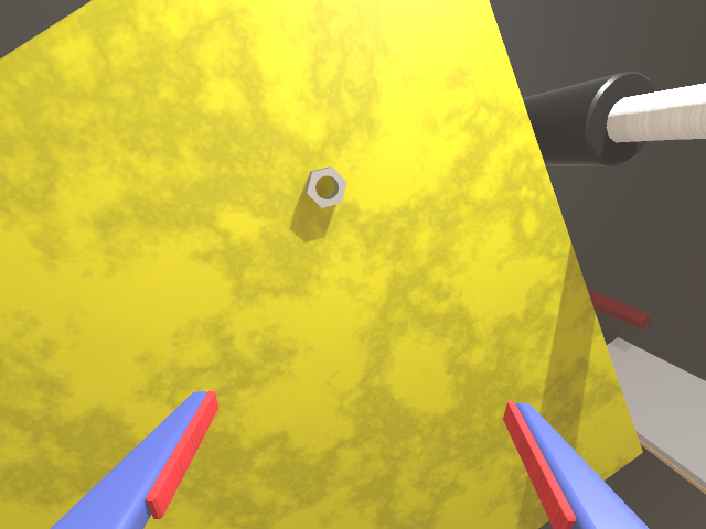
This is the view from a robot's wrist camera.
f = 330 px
[INFO] pixel (351, 79) compared to pixel (357, 282), nearer: pixel (351, 79)
[INFO] farther from lens, the nut at (337, 192) or pixel (452, 395): pixel (452, 395)
[INFO] pixel (569, 386) depth (from camera): 46.2 cm
[INFO] pixel (265, 256) depth from viewpoint: 31.0 cm
[INFO] lens-to-pixel (589, 271) distance: 148.8 cm
[INFO] distance pixel (569, 386) to pixel (357, 282): 35.9 cm
[INFO] direct distance pixel (8, 161)–the nut at (337, 192): 24.9 cm
